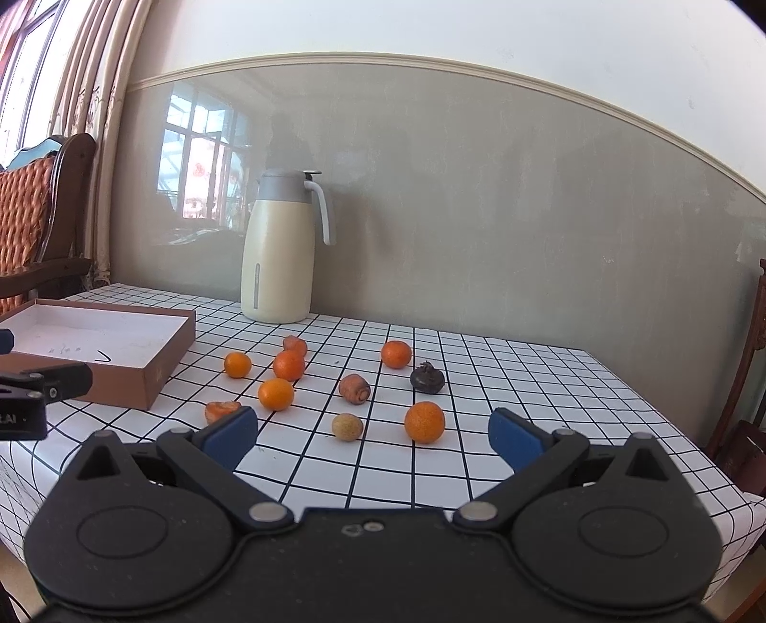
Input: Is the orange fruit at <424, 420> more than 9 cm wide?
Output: no
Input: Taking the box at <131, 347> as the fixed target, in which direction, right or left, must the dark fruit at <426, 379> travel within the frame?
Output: left
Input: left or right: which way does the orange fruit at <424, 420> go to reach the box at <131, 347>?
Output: left
